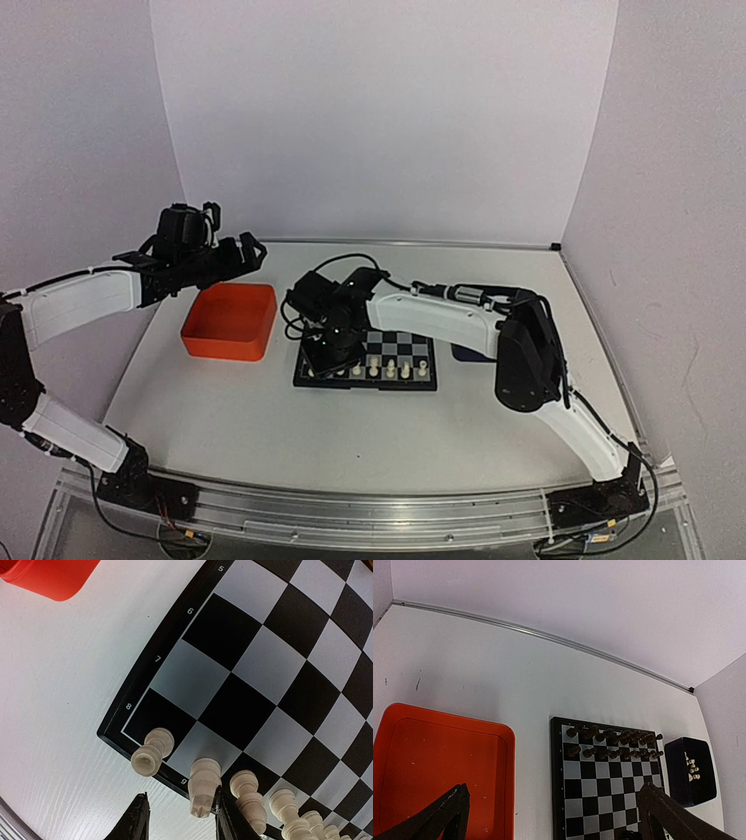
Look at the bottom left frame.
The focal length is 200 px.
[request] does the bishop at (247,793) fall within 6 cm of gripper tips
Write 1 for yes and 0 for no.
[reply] 1
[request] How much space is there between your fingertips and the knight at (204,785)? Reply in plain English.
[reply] The gap between the jaw tips and the knight at (204,785) is about 1.6 cm.
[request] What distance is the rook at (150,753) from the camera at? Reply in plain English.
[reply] The image puts the rook at (150,753) at a depth of 8.2 cm.
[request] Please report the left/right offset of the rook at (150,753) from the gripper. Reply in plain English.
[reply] The side offset from the fingertips to the rook at (150,753) works out to 1.3 cm to the left.
